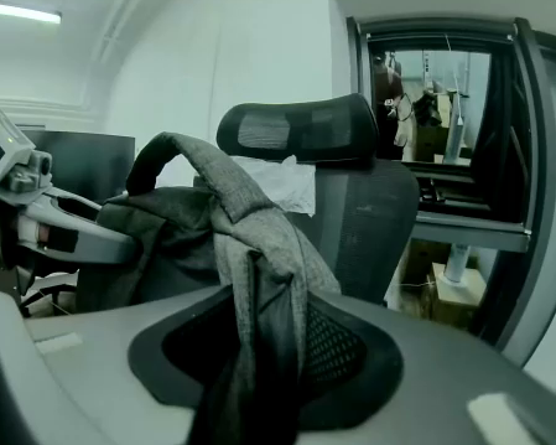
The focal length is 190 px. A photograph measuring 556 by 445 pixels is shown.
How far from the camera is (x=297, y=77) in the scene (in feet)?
1.725

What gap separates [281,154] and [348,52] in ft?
1.916

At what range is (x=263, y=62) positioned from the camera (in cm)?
58.3

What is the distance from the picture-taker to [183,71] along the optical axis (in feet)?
2.886

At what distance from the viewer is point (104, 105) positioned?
2.230 meters

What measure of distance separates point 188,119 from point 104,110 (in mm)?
3226

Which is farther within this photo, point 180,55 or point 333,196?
point 180,55

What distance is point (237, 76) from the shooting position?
664 mm

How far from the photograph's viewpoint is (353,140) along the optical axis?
347 mm

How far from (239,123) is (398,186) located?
398mm

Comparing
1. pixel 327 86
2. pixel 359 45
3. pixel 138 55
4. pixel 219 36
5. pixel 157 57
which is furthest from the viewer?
pixel 138 55

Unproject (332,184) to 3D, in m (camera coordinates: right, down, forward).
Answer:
(0.112, -0.077, 0.369)

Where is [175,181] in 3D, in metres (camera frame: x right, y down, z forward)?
(-0.636, -0.242, 1.046)

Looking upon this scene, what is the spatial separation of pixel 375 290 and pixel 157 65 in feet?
6.590

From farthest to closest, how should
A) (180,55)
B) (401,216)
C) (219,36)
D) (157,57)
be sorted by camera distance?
(157,57) > (180,55) > (219,36) > (401,216)

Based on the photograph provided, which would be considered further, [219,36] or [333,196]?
[219,36]

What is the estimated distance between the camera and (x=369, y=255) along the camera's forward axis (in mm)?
350

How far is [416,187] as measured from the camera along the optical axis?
0.313m

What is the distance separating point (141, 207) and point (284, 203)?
0.296m

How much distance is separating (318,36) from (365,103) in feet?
1.320

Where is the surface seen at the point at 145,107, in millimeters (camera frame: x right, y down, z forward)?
(-1164, -978, 1232)

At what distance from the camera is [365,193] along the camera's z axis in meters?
0.345
